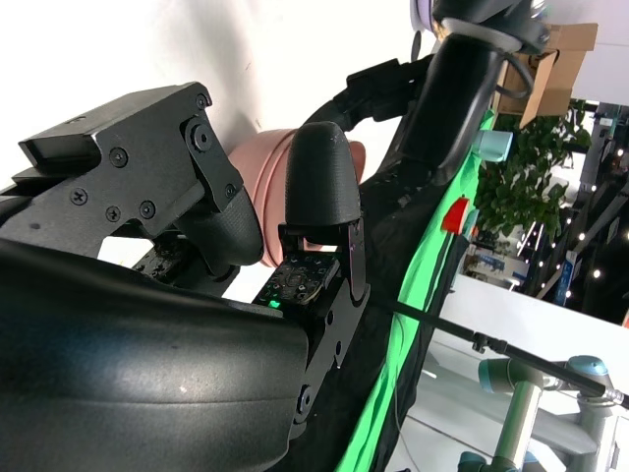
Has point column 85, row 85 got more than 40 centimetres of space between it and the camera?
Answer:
no
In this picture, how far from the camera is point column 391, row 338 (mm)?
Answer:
Depth: 902 millimetres.
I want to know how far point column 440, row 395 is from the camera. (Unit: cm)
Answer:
Depth: 171.3 centimetres.
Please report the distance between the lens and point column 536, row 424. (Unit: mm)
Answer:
Looks like 1462 millimetres.
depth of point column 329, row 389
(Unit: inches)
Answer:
Estimated at 34.5 inches.
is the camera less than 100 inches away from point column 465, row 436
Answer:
yes
